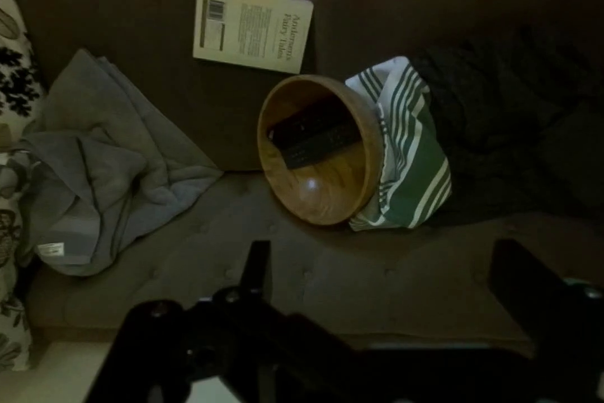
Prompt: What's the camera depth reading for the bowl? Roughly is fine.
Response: It's about 844 mm away.

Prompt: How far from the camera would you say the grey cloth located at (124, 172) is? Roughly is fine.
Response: It's roughly 808 mm from the lens.

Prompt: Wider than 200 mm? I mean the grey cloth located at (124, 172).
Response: yes

